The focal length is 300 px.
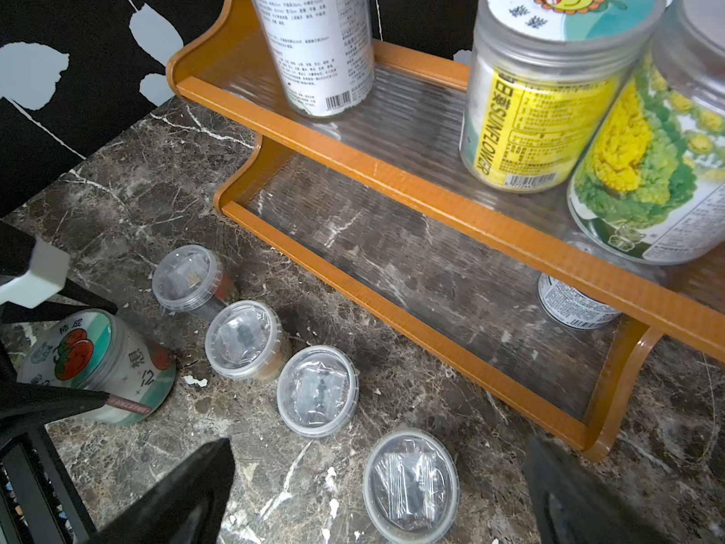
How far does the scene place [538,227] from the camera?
192 millimetres

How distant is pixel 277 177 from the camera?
469 millimetres

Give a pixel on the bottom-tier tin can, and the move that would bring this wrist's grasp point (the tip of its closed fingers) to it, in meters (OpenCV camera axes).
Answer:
[575,302], offset (0.181, -0.028, 0.162)

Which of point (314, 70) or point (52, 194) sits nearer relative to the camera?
point (314, 70)

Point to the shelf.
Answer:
(414, 164)

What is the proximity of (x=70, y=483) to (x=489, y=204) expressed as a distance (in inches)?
18.29

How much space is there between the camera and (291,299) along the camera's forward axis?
0.372 metres

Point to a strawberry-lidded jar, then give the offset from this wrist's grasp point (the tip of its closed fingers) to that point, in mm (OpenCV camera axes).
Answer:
(99,367), offset (-232, 25, 178)

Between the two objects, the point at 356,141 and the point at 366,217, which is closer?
the point at 356,141

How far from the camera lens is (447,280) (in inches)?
13.78

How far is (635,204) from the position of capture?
5.79 inches

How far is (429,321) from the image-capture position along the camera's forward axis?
1.088 feet

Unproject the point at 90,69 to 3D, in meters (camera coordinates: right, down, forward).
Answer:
(-0.467, -0.325, 0.554)

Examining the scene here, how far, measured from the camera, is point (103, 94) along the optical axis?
0.581 m

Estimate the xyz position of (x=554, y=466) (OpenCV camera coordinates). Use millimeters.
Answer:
(50, 47, 76)

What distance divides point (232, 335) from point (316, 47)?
0.237 metres

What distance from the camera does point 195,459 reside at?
0.082 metres

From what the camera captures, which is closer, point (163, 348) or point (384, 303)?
point (384, 303)

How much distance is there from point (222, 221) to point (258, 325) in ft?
0.702

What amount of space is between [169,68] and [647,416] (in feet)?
1.781
